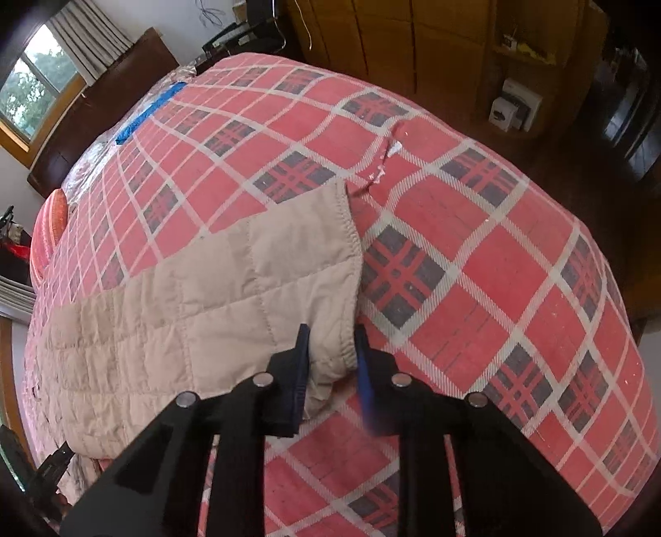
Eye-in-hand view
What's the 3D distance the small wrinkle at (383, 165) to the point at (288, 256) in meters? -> 0.084 m
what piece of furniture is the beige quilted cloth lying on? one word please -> bed
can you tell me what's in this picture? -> a black two-fingered gripper is at a beige quilted cloth lying on a bed with a red and grey plaid cover, with a window and wooden furniture in the background.
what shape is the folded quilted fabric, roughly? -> it's roughly a long rectangle.
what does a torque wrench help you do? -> it helps you tighten a bolt or nut to a set amount of torque.
